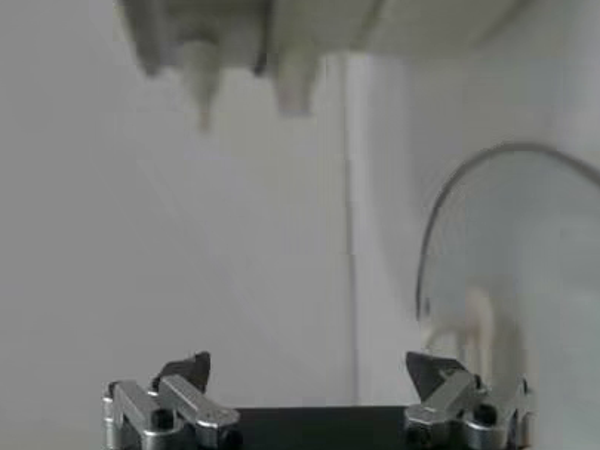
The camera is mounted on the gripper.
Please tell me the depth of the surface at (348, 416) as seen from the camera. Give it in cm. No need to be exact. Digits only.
17
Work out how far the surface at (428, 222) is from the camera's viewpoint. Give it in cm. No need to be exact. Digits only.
42
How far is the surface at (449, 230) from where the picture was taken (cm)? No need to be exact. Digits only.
39
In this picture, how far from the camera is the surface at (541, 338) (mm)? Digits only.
286
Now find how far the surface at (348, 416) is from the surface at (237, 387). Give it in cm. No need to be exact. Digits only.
53
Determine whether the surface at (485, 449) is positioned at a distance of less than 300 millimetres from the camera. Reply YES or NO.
YES
